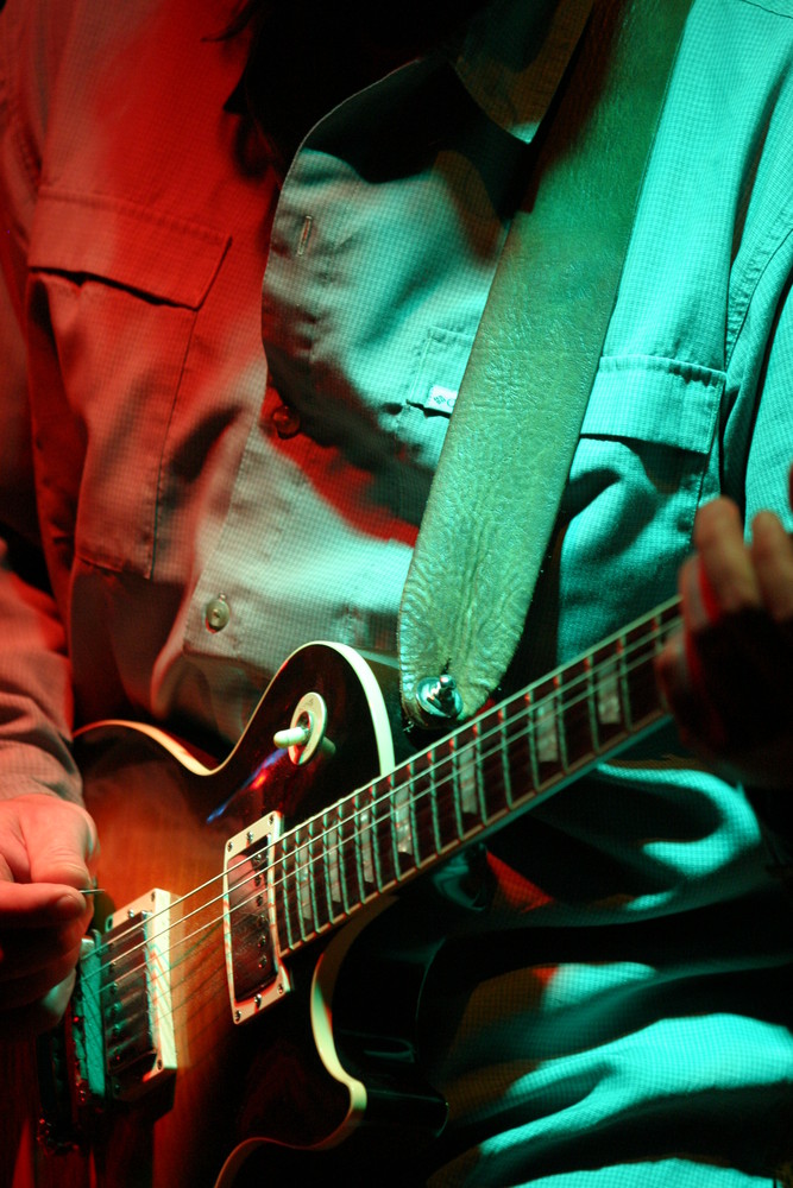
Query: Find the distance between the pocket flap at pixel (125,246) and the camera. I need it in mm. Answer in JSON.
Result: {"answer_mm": 800}
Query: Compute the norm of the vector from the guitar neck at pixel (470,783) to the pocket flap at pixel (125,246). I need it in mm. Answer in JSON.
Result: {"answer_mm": 371}
